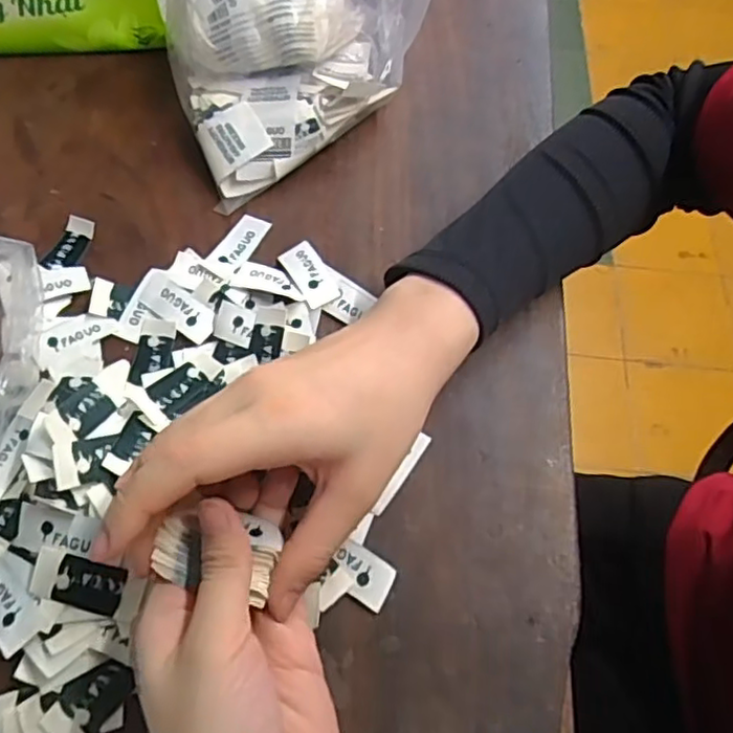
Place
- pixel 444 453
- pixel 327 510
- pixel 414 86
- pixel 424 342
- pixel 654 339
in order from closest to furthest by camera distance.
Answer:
pixel 327 510 → pixel 424 342 → pixel 444 453 → pixel 414 86 → pixel 654 339

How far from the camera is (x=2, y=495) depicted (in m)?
0.31

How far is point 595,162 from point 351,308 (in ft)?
0.49

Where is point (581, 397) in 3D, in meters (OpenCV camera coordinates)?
(0.352, 0.047, 1.162)

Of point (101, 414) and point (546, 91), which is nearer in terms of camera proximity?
point (101, 414)

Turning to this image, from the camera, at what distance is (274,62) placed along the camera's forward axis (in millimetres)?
388

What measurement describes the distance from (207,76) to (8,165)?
0.446 feet

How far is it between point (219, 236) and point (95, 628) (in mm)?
213

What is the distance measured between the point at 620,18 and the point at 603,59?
0.13 meters

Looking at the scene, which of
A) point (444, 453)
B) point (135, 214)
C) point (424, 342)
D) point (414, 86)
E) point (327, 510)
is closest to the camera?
point (327, 510)

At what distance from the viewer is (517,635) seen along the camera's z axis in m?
0.31

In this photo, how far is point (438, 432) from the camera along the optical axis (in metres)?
0.34

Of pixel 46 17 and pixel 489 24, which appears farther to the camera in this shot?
pixel 489 24

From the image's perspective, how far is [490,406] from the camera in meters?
0.35

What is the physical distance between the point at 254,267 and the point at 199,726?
0.23 metres

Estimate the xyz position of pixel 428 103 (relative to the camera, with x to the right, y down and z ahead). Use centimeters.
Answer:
(4.1, -17.4, 43.4)

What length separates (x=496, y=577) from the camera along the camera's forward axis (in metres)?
0.32

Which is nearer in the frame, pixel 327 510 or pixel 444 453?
pixel 327 510

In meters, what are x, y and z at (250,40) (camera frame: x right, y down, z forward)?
(-0.068, -0.193, 0.379)

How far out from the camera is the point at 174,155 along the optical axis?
0.41 m

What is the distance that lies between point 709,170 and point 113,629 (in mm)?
356

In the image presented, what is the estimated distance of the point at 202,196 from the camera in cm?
39.6

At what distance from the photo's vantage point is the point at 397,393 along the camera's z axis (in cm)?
28.6
